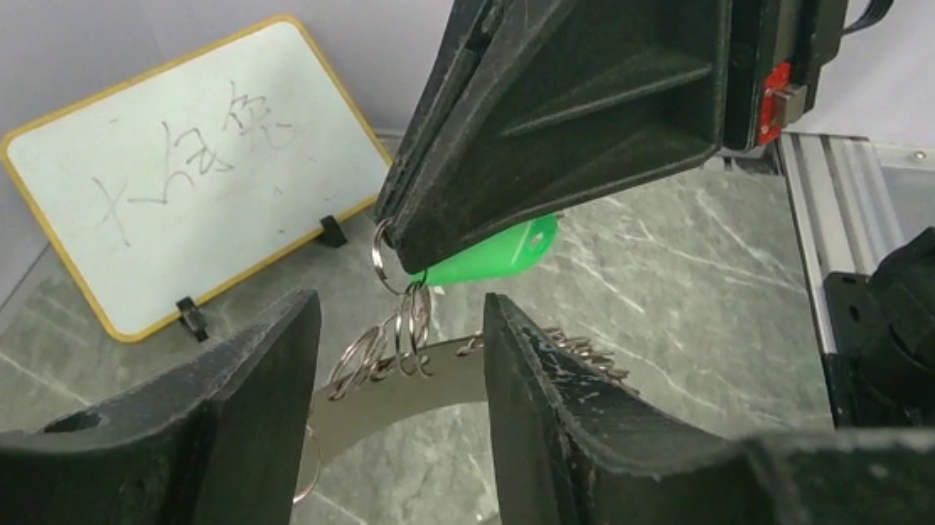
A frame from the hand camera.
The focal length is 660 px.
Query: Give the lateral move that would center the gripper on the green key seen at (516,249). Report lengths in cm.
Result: For the green key seen at (516,249): 2.2 cm right.
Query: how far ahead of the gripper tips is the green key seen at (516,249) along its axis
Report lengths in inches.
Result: Around 1.1 in forward.
